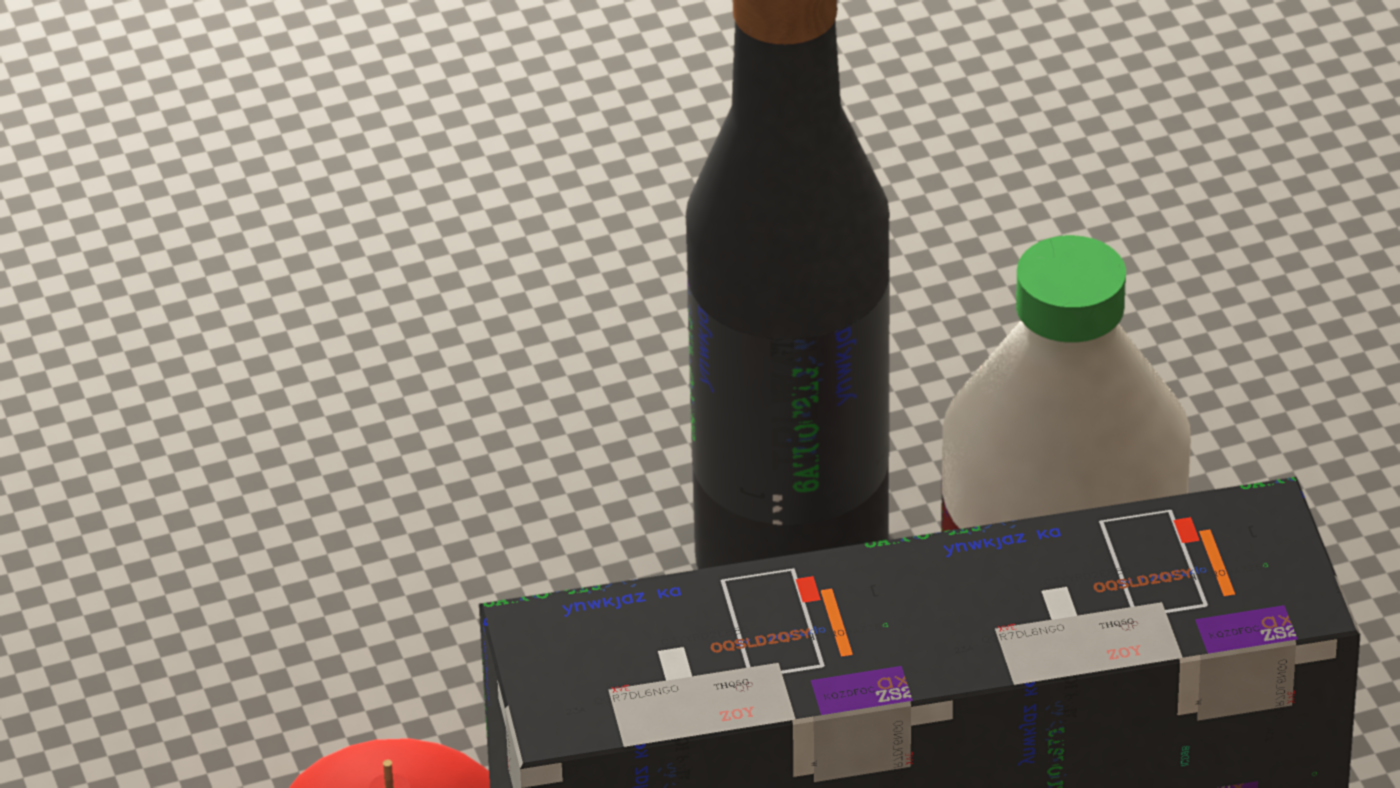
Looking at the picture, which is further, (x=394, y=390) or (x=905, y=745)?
(x=394, y=390)

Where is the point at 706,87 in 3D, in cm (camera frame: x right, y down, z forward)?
(0.2, -10.3, 202.8)

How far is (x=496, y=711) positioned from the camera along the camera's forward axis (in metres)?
1.400

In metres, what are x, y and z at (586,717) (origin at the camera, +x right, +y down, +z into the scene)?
(-0.026, 0.074, 1.375)

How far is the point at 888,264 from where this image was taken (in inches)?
69.89

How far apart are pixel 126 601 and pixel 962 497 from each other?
302 mm

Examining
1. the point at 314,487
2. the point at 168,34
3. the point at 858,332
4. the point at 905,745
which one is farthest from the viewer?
the point at 168,34

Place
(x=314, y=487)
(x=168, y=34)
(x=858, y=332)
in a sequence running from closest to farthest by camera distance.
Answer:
(x=858, y=332) → (x=314, y=487) → (x=168, y=34)

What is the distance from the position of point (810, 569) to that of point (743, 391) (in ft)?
1.224

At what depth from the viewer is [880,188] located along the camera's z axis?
176.5 centimetres

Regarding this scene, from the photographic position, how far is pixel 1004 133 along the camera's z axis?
2.007 meters

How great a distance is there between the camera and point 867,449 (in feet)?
5.925

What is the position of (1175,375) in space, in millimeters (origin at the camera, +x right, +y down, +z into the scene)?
(151, -6, 1917)

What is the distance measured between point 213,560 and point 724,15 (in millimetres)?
308

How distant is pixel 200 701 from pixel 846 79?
1.157ft

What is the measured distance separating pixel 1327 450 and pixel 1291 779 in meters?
0.479

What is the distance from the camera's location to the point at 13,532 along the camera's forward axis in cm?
187.4

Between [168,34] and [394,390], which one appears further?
[168,34]

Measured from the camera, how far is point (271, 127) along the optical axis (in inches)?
79.39

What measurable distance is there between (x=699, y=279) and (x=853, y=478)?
0.086 m

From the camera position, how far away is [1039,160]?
6.550ft

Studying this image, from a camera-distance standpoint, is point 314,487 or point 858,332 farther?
point 314,487

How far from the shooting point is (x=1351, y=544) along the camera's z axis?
185.9 cm
